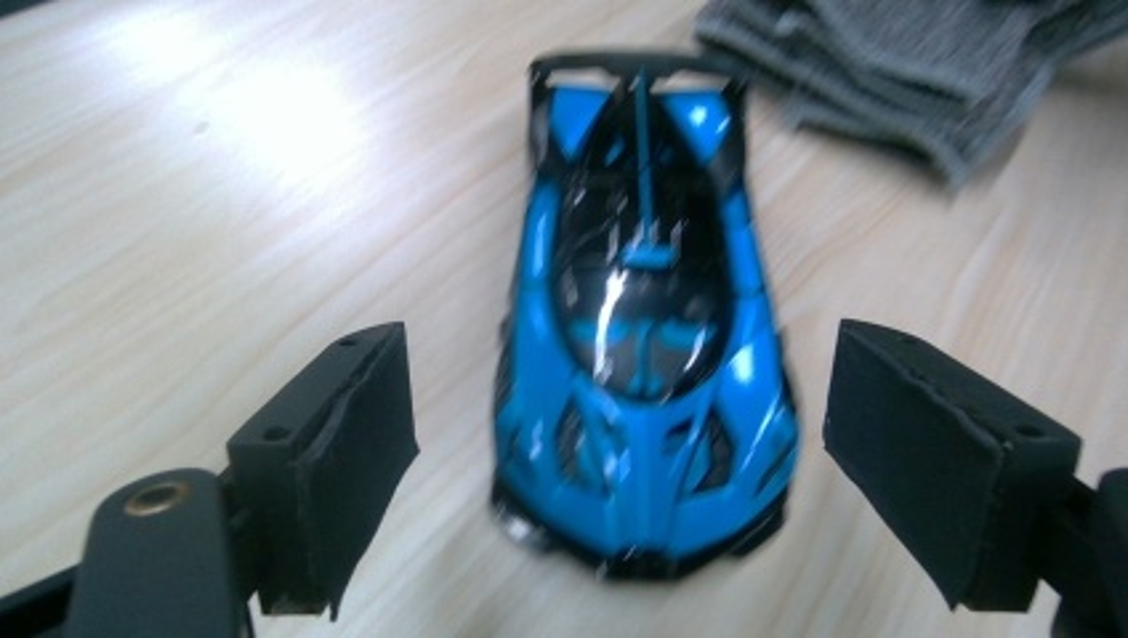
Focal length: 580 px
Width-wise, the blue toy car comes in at sixty-two millimetres.
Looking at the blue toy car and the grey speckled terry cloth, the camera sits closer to the blue toy car.
